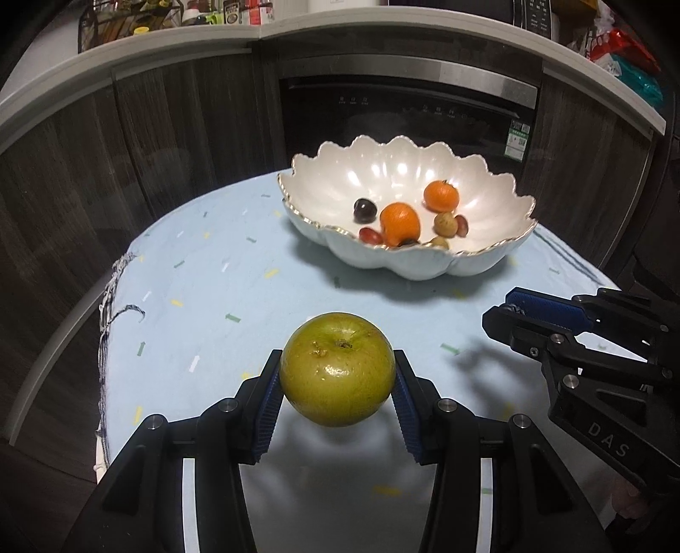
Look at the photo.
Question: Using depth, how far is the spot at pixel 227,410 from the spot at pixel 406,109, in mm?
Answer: Around 583 mm

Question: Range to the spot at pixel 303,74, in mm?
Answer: Around 453 mm

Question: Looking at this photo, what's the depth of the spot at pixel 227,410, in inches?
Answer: Around 2.8 in

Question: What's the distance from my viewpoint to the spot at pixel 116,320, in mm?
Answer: Around 197 mm

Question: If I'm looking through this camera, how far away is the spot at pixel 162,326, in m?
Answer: Around 0.200 m

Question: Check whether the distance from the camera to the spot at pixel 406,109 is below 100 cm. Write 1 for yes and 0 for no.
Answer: 1

